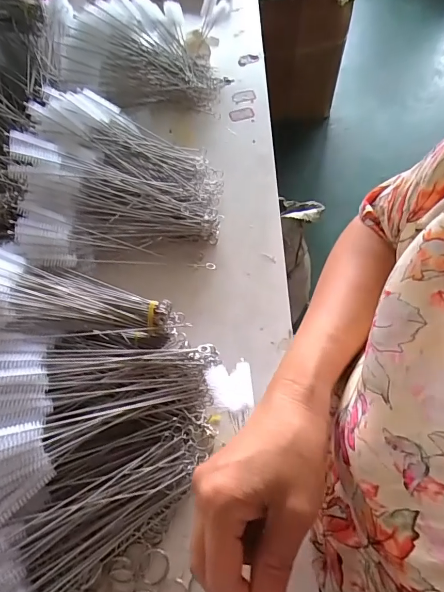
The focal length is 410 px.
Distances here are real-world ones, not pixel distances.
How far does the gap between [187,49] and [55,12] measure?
0.657 feet

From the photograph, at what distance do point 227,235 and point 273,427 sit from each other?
296 millimetres

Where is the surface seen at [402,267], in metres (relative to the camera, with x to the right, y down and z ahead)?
(0.097, -0.016, 0.222)

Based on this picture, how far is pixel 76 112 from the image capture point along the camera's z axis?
0.46 metres

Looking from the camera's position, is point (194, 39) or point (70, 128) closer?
point (70, 128)

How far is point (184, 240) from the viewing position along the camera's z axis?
0.47 m

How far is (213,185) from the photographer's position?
515 millimetres

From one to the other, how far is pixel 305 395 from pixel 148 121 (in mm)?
489

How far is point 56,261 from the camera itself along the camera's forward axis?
41.3 cm

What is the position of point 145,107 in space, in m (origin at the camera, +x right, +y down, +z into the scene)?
(-0.114, -0.281, 0.591)

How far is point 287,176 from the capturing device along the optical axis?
154.5 centimetres

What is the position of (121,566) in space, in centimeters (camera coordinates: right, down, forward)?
(-8.2, 21.9, 33.6)

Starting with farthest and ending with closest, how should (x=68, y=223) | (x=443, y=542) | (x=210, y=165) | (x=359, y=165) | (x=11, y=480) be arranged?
(x=359, y=165) → (x=210, y=165) → (x=68, y=223) → (x=11, y=480) → (x=443, y=542)

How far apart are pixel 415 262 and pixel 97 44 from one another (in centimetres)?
54.4

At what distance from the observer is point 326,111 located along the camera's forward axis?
1.49 m

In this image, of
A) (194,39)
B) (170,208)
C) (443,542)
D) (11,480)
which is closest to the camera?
(443,542)

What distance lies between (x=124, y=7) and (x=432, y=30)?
1.86 m

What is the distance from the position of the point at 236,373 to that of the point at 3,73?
1.748 ft

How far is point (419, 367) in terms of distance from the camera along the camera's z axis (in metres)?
0.21

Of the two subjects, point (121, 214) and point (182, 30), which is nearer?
point (121, 214)

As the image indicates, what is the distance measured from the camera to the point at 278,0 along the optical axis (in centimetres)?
117.1

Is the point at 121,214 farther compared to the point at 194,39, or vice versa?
the point at 194,39

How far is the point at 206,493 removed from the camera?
221 mm
